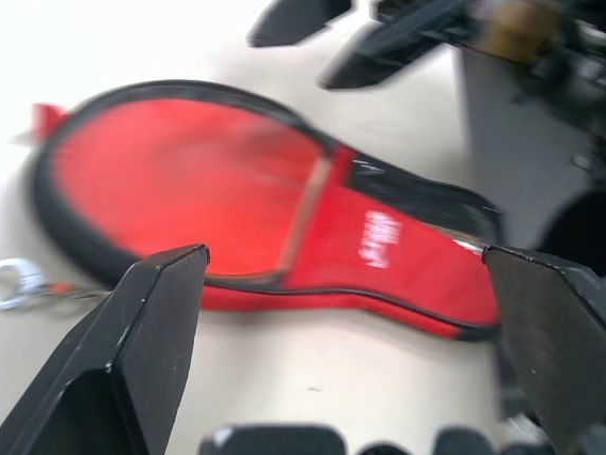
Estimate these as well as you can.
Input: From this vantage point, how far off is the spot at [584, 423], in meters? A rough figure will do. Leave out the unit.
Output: 0.07
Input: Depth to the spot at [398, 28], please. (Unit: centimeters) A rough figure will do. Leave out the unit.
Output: 18
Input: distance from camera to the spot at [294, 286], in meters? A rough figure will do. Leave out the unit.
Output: 0.19
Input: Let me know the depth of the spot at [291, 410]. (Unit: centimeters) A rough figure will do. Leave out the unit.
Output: 17
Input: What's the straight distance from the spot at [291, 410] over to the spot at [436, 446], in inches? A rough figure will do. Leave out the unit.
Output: 5
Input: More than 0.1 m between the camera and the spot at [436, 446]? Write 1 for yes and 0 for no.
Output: 0
